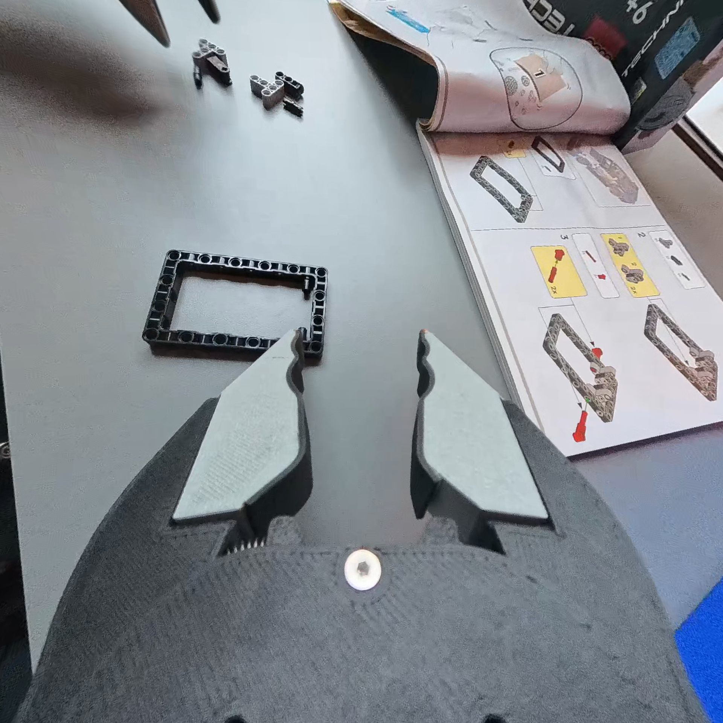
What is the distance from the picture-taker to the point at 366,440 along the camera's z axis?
6.11 inches

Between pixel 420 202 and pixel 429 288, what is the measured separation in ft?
0.242

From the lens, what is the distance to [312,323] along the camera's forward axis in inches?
6.55

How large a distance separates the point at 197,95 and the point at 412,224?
18.6 centimetres

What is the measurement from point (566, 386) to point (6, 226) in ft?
1.072

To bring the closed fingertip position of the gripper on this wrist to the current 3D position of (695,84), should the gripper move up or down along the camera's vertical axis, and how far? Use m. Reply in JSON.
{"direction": "up", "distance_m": 0.194}

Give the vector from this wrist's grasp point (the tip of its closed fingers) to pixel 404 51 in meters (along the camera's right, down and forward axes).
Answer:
(0.041, -0.279, 0.134)

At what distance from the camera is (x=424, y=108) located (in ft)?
0.862

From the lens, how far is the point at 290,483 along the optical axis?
0.070 meters

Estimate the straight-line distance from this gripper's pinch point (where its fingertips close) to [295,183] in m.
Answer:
0.130

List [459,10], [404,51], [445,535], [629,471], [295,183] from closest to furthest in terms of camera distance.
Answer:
[445,535] → [629,471] → [295,183] → [404,51] → [459,10]

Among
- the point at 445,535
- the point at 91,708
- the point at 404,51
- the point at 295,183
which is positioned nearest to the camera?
the point at 91,708

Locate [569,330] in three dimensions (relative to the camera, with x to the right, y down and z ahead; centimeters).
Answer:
(13.6, -2.0, 19.7)

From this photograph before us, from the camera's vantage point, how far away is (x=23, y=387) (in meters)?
0.138

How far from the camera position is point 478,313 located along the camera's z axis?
194 millimetres

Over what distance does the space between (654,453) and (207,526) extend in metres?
0.237

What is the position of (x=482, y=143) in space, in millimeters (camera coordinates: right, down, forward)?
(101, -180, 251)

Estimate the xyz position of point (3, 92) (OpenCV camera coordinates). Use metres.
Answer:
(-0.230, -0.173, 0.195)

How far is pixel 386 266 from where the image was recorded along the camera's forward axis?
0.197 m

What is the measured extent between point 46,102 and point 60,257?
0.126 m

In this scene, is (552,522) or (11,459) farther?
(11,459)

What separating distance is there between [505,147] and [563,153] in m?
0.057

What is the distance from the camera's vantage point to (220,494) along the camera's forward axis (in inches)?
2.56

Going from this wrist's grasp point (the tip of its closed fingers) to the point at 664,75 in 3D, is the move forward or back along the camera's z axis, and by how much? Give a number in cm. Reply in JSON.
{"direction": "forward", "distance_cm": 8.6}

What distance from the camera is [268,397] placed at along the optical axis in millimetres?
93

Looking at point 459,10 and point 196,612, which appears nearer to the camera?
point 196,612
